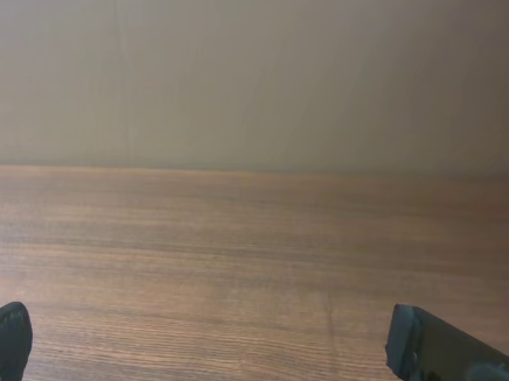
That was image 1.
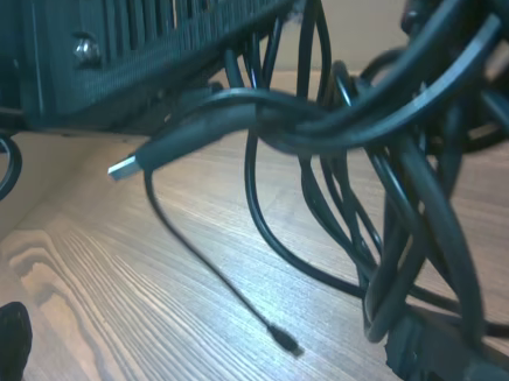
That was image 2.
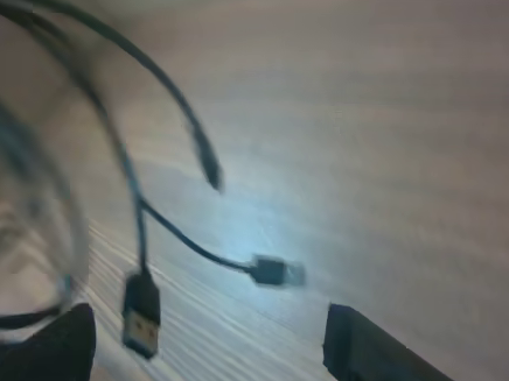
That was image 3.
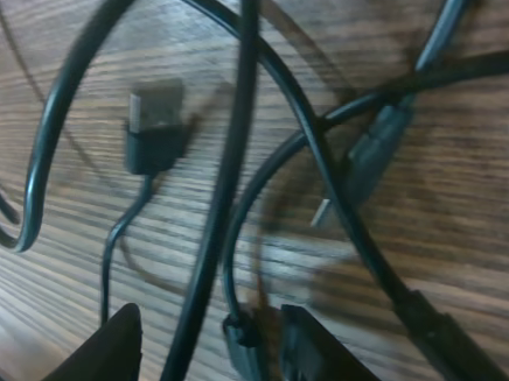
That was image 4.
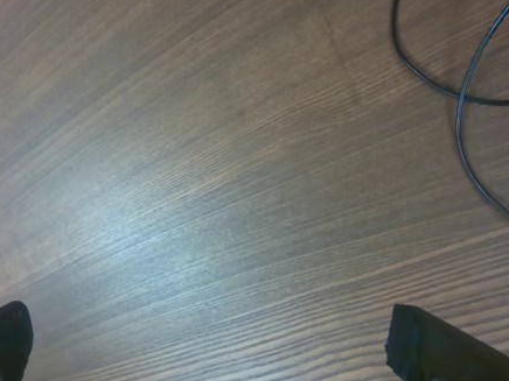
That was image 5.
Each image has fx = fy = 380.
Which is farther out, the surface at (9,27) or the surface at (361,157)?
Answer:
The surface at (9,27).
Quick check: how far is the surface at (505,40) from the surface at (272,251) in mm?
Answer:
240 millimeters.
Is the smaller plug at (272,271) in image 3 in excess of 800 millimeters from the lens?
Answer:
No.
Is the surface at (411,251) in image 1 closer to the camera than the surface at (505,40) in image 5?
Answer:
No.
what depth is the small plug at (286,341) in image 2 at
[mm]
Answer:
421 millimeters.
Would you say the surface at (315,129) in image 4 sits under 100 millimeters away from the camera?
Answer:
Yes.
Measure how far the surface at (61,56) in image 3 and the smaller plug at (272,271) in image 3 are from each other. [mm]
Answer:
813 millimeters.
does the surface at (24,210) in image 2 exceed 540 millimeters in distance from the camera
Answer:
Yes.
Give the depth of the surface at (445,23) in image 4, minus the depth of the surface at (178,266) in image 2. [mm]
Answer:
-495 millimeters.
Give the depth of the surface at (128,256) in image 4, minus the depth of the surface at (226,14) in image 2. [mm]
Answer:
38 millimeters.
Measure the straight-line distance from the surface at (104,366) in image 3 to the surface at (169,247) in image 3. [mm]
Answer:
161 millimeters.
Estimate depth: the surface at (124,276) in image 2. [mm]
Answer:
593 millimeters.
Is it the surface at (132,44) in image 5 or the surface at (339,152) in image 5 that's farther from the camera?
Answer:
The surface at (132,44) in image 5.
